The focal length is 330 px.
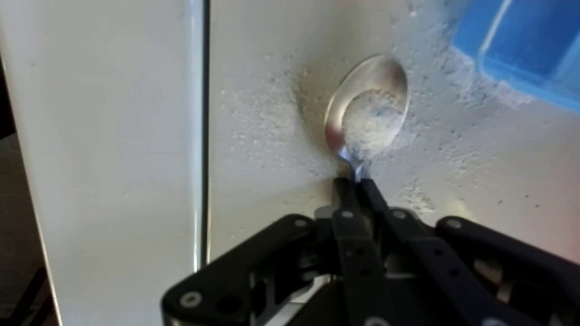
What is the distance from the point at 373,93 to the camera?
0.149 meters

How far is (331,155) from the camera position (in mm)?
165

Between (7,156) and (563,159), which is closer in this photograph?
(563,159)

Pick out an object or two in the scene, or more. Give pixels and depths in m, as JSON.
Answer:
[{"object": "blue scoop", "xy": [529, 50], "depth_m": 0.143}, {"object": "spoon", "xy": [368, 75], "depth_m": 0.146}]

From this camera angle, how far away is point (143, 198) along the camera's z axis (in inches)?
6.74

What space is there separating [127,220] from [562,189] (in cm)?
23.4

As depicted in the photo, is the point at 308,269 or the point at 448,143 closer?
the point at 308,269

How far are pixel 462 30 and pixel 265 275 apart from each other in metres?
0.126

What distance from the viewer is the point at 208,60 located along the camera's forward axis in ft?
0.473

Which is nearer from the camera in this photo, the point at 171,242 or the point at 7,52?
the point at 7,52

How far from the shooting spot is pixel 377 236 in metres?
0.134

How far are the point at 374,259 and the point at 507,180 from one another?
0.402 ft

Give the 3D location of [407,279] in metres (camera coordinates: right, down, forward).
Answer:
(0.033, 0.033, 0.096)

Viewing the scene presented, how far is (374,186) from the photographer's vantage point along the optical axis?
158mm

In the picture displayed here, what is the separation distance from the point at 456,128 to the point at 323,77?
70mm

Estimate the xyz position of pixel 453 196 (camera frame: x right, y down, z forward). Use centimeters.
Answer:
(8.6, 1.7, 17.9)

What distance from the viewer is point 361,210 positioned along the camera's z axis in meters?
0.149

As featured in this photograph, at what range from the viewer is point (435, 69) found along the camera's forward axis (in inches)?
5.81
